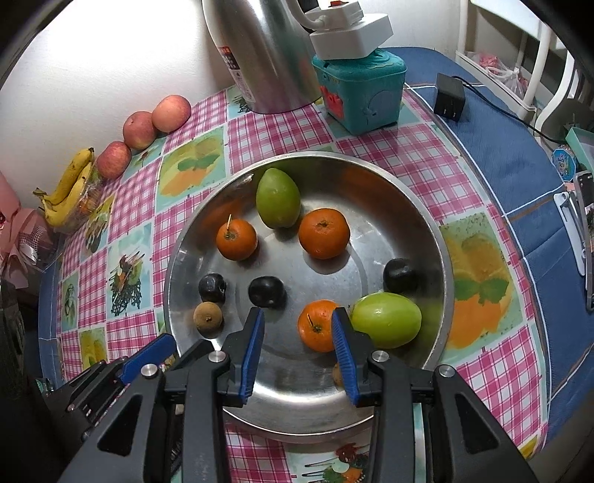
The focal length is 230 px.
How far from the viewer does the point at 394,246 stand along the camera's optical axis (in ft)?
0.573

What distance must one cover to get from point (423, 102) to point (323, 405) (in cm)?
36.5

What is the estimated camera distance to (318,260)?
192 mm

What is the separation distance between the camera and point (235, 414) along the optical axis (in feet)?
0.449

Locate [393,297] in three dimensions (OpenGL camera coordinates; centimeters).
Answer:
(6.5, -2.8, -13.9)

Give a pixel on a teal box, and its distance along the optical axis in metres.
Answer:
[362, 93], 0.167 metres

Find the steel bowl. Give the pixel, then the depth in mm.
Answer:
(427, 238), 147 mm

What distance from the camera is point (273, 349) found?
6.98 inches

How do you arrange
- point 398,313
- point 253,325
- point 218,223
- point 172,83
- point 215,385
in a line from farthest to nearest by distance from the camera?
point 172,83 > point 218,223 > point 398,313 > point 253,325 > point 215,385

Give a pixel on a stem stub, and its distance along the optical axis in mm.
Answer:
[228,226], 183 mm

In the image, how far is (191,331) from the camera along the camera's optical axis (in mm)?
182

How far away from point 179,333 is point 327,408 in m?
0.137

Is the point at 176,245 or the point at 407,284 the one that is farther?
the point at 176,245

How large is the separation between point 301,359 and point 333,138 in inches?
8.92

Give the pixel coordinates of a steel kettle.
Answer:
(260, 56)

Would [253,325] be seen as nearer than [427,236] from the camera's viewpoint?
Yes

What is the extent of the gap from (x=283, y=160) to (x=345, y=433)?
225mm

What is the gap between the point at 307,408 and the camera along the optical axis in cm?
14.8

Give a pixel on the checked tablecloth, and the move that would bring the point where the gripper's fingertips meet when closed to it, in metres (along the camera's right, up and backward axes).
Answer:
(282, 130), offset (-0.018, 0.190, -0.122)

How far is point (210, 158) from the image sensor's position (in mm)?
266

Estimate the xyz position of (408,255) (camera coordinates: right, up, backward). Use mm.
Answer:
(89, 0, -164)

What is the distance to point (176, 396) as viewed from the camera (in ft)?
0.204
